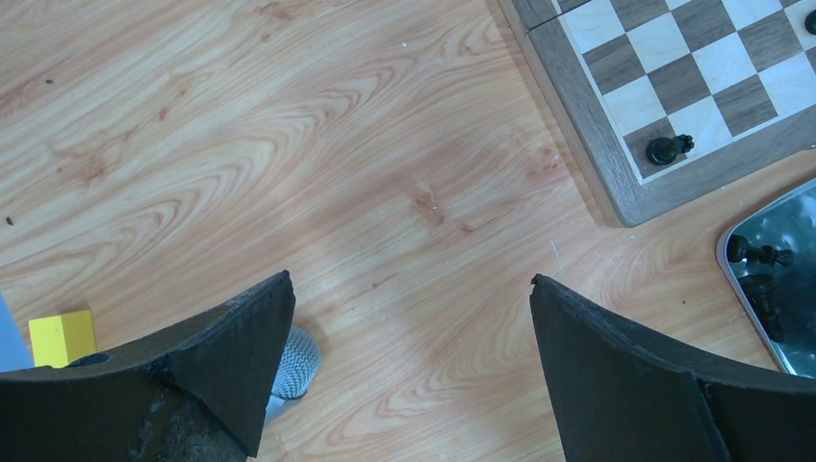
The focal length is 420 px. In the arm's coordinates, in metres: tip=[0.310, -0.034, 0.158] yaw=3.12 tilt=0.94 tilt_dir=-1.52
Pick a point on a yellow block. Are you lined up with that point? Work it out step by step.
Yellow block: at (63, 341)
Spot straight below the gripper: (432, 268)
Offset right in the picture ≈ -0.257 m
Offset up in the picture ≈ -0.055 m
Picture right, in the arm's axes = (cos(yaw), sin(yaw)) = (cos(3.12), sin(3.12)) = (-1.000, 0.022)
Picture up, in the arm's axes = (-sin(yaw), cos(yaw)) = (-0.022, -1.000)
Move = offset right · picture right + offset up · picture up = -0.257 · (-1.000, 0.022) + (-0.055) · (-0.022, -1.000) = (0.258, 0.049) m
Goal = tip + move = (0.310, -0.034) + (0.258, 0.049) = (0.568, 0.015) m
Length of the move = √(0.258² + 0.049²) = 0.263 m
Lined up (within 0.02 m)? 0.263 ≥ 0.02, so no
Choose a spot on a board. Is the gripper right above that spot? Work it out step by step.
Board: at (655, 67)
Spot straight below the gripper: (432, 268)
Offset right in the picture ≈ 0.142 m
Offset up in the picture ≈ 0.130 m
Picture right, in the arm's axes = (cos(yaw), sin(yaw)) = (cos(3.12), sin(3.12)) = (-1.000, 0.022)
Picture up, in the arm's axes = (-sin(yaw), cos(yaw)) = (-0.022, -1.000)
Move = offset right · picture right + offset up · picture up = 0.142 · (-1.000, 0.022) + 0.130 · (-0.022, -1.000) = (-0.145, -0.127) m
Goal = tip + move = (0.310, -0.034) + (-0.145, -0.127) = (0.165, -0.161) m
Length of the move = √((-0.145)² + (-0.127)²) = 0.193 m
Lined up (within 0.02 m)? 0.193 ≥ 0.02, so no
